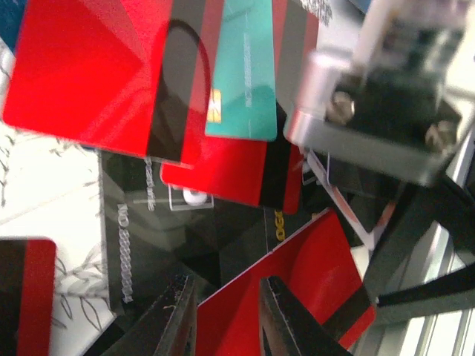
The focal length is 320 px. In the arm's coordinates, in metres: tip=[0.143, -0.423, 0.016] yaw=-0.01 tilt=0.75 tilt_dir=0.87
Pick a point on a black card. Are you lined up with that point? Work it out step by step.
Black card: pixel (152, 237)
Going straight down, the gripper lands at: (214, 287)
Gap right in the picture ≈ -0.021 m
Gap up in the picture ≈ 0.017 m
Picture right, in the arm's axes = (cos(yaw), sin(yaw)) = (cos(-0.01), sin(-0.01)) = (1.000, -0.010)
Picture up, in the arm's axes = (-sin(yaw), cos(yaw)) = (0.010, 1.000)
Move = gap right × picture right + gap up × picture up = -0.021 × (1.000, -0.010) + 0.017 × (0.010, 1.000) = (-0.021, 0.017) m
Goal = tip + move = (0.143, -0.423) + (-0.021, 0.017) = (0.122, -0.406) m
Length of the move = √((-0.021)² + 0.017²) = 0.027 m
Lined up (within 0.02 m)? 0.027 ≥ 0.02, so no
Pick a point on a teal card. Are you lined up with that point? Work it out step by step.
Teal card: pixel (243, 74)
Going straight down, the gripper lands at: (214, 287)
Gap right in the picture ≈ 0.010 m
Gap up in the picture ≈ 0.072 m
Picture right, in the arm's axes = (cos(yaw), sin(yaw)) = (cos(-0.01), sin(-0.01)) = (1.000, -0.010)
Picture up, in the arm's axes = (-sin(yaw), cos(yaw)) = (0.010, 1.000)
Move = gap right × picture right + gap up × picture up = 0.010 × (1.000, -0.010) + 0.072 × (0.010, 1.000) = (0.011, 0.072) m
Goal = tip + move = (0.143, -0.423) + (0.011, 0.072) = (0.154, -0.351) m
Length of the move = √(0.011² + 0.072²) = 0.073 m
Lined up (within 0.02 m)? 0.073 ≥ 0.02, so no
